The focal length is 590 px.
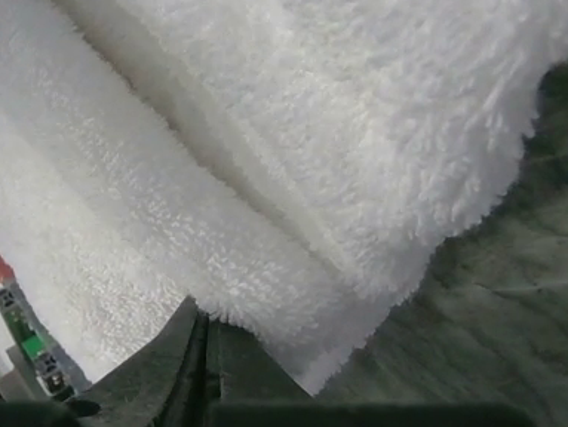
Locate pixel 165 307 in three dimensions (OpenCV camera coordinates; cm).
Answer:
(-2.8, 2.2, 13.6)

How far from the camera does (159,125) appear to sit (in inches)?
5.17

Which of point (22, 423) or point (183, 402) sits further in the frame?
point (183, 402)

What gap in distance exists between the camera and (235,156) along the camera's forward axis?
4.74 inches

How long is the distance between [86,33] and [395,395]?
11.5 cm

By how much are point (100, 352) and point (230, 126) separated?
0.085 m

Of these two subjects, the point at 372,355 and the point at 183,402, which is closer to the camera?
the point at 183,402

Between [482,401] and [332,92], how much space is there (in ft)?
0.221

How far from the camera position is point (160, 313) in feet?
0.454

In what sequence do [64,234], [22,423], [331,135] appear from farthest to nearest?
[64,234]
[331,135]
[22,423]

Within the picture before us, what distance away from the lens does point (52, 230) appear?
0.531ft

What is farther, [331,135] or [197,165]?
[197,165]

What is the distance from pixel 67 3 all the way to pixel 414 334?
0.112 m

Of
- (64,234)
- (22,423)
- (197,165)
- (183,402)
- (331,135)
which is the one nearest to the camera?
(22,423)

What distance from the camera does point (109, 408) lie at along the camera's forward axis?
7.2 cm

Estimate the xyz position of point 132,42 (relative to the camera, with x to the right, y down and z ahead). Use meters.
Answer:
(-0.034, -0.039, 0.130)

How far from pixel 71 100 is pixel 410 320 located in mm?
90

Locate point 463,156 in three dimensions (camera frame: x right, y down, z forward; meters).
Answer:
(0.025, -0.008, 0.084)

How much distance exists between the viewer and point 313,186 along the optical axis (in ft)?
0.351

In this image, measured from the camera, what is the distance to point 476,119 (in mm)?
80

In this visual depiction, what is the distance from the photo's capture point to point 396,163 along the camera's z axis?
92 mm

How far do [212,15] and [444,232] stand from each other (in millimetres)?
56

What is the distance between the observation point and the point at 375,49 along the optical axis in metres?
0.088
